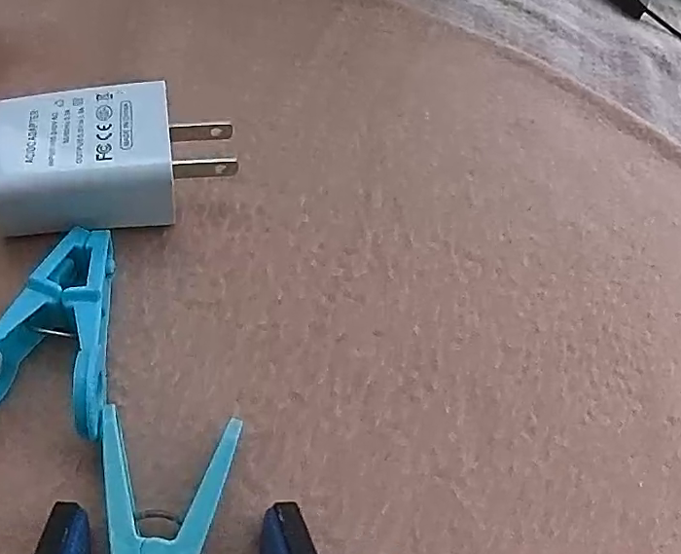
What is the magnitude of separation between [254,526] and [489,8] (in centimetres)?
22.8

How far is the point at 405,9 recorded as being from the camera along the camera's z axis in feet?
0.72

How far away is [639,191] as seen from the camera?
0.21 m

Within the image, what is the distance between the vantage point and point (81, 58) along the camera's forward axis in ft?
0.57

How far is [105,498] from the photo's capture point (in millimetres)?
116

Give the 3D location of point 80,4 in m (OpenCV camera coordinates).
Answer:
(-0.087, -0.103, 0.189)

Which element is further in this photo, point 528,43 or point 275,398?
point 528,43

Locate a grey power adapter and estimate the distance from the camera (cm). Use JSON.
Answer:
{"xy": [84, 166], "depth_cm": 12.9}

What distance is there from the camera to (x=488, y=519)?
136 mm

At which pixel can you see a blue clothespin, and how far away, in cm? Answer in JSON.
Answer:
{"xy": [157, 546], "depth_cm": 10.4}

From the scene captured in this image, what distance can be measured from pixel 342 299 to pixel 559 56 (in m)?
0.17

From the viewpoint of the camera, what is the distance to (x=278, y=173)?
167 mm

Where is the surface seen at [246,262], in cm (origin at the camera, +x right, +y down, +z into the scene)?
(-2.4, -0.4, 15.2)

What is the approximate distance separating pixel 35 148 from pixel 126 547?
0.311ft

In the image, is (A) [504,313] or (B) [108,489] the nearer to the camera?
(B) [108,489]

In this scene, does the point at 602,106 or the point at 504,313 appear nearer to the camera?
the point at 504,313

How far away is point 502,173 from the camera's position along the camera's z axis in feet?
0.62

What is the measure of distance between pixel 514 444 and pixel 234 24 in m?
0.16

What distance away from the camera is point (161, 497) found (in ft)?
0.39
